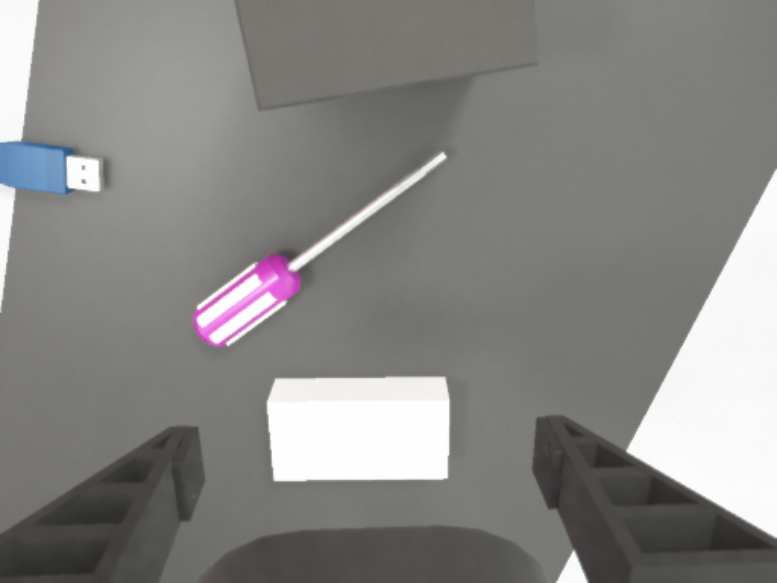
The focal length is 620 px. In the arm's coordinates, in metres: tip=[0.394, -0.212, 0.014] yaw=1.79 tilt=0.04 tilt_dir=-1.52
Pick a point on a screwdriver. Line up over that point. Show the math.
Screwdriver: pixel (281, 275)
Going straight down, the gripper lands at: (376, 298)
Offset right in the picture ≈ -0.035 m
Offset up in the picture ≈ 0.016 m
Picture right, in the arm's axes = (cos(yaw), sin(yaw)) = (cos(1.79), sin(1.79)) = (-0.217, 0.976)
Picture up, in the arm's axes = (-sin(yaw), cos(yaw)) = (-0.976, -0.217)
Move = offset right * picture right + offset up * picture up = -0.035 * (-0.217, 0.976) + 0.016 * (-0.976, -0.217) = (-0.008, -0.038) m
Goal = tip + move = (0.394, -0.212) + (-0.008, -0.038) = (0.386, -0.250) m
Distance to move = sqrt((-0.008)^2 + (-0.038)^2) = 0.039 m
Already lined up (within 0.02 m)? 0.039 >= 0.02, so no
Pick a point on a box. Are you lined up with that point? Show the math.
Box: pixel (358, 428)
Going straight down, the gripper lands at: (376, 298)
Offset right in the picture ≈ -0.008 m
Offset up in the picture ≈ -0.049 m
Picture right, in the arm's axes = (cos(yaw), sin(yaw)) = (cos(1.79), sin(1.79)) = (-0.217, 0.976)
Picture up, in the arm's axes = (-sin(yaw), cos(yaw)) = (-0.976, -0.217)
Move = offset right * picture right + offset up * picture up = -0.008 * (-0.217, 0.976) + (-0.049) * (-0.976, -0.217) = (0.050, 0.003) m
Goal = tip + move = (0.394, -0.212) + (0.050, 0.003) = (0.444, -0.209) m
Distance to move = sqrt(0.050^2 + 0.003^2) = 0.050 m
Lined up (within 0.02 m)? 0.050 >= 0.02, so no
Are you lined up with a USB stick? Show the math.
USB stick: pixel (47, 169)
Going straight down, the gripper lands at: (376, 298)
Offset right in the picture ≈ -0.123 m
Offset up in the picture ≈ 0.056 m
Picture right, in the arm's axes = (cos(yaw), sin(yaw)) = (cos(1.79), sin(1.79)) = (-0.217, 0.976)
Picture up, in the arm's axes = (-sin(yaw), cos(yaw)) = (-0.976, -0.217)
Move = offset right * picture right + offset up * picture up = -0.123 * (-0.217, 0.976) + 0.056 * (-0.976, -0.217) = (-0.028, -0.132) m
Goal = tip + move = (0.394, -0.212) + (-0.028, -0.132) = (0.366, -0.344) m
Distance to move = sqrt((-0.028)^2 + (-0.132)^2) = 0.135 m
Lined up (within 0.02 m)? 0.135 >= 0.02, so no
